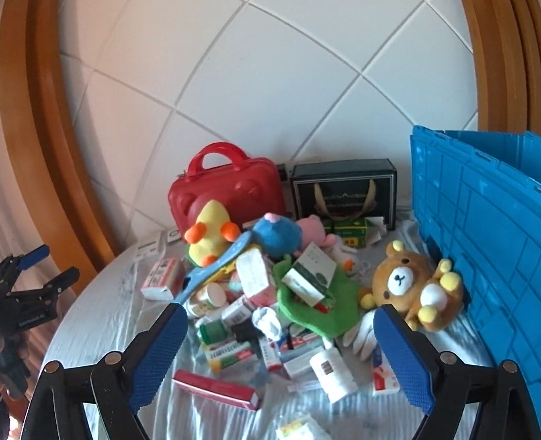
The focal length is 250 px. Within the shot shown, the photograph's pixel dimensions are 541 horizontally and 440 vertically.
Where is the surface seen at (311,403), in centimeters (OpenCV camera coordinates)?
(5.9, 27.2, 29.2)

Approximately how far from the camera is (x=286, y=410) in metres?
0.29

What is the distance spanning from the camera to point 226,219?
536 millimetres

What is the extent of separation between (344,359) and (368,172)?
1.409 ft

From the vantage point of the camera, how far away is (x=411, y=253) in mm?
386

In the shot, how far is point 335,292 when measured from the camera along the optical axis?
1.518 ft

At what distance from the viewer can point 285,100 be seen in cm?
68.7

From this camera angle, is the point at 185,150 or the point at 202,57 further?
the point at 185,150

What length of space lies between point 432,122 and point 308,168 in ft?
1.60

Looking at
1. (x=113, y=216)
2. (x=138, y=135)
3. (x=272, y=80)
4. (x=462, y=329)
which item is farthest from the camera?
(x=113, y=216)

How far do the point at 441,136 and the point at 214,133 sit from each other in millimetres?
635

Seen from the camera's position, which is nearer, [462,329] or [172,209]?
[462,329]

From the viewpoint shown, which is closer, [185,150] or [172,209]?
[172,209]

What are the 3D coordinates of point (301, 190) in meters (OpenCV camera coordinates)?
(0.080, -0.076, 0.634)

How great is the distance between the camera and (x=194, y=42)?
0.60m

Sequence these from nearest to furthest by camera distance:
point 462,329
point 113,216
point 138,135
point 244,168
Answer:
point 462,329 < point 244,168 < point 138,135 < point 113,216

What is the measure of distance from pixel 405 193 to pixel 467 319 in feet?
1.80

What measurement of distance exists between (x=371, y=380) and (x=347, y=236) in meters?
0.36

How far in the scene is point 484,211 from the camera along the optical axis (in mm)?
227

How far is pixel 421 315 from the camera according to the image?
295 mm

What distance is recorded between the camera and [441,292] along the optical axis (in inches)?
12.25

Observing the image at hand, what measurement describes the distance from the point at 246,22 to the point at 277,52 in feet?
0.47

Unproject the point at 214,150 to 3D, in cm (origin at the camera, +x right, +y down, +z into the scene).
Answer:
(-13.5, -16.9, 57.7)
